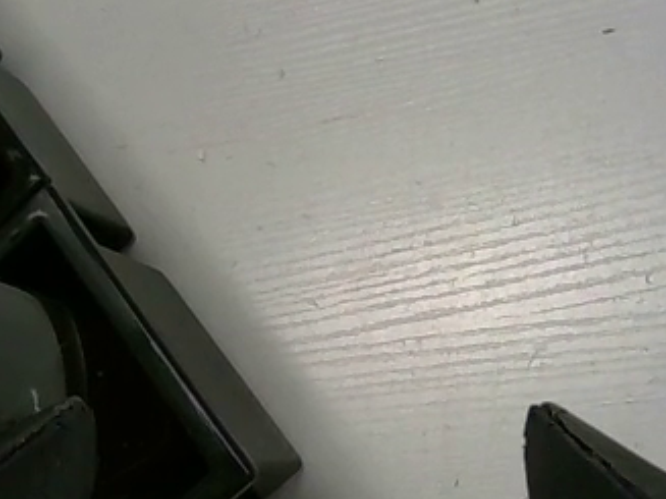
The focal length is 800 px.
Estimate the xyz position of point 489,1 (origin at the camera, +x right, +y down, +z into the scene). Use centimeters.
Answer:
(6.0, -9.4, 31.5)

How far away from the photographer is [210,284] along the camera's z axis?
0.32 m

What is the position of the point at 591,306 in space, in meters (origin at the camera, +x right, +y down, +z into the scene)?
(0.090, 0.020, 0.274)

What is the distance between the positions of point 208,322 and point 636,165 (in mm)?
171

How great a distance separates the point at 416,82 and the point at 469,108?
0.079 ft

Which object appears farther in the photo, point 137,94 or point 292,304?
point 137,94

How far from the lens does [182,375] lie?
0.23 metres

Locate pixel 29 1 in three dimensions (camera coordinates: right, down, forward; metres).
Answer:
(-0.142, -0.116, 0.387)

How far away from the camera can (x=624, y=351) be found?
10.52 inches

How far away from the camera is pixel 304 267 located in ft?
1.02

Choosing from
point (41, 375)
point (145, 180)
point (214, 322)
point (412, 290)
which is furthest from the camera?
point (145, 180)

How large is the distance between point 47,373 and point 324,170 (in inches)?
5.57

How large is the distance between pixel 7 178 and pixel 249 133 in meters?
0.10

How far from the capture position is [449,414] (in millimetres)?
280

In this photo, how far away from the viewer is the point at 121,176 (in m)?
0.35

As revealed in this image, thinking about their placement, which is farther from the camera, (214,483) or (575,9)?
(575,9)

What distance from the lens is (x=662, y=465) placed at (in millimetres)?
254

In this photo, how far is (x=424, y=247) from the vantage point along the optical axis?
299 millimetres

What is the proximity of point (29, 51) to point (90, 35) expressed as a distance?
0.107 ft

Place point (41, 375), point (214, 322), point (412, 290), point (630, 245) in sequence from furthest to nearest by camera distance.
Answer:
point (214, 322) → point (412, 290) → point (630, 245) → point (41, 375)

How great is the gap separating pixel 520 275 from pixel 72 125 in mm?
209

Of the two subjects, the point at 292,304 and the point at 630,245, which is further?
the point at 292,304

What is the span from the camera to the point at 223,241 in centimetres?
32.5
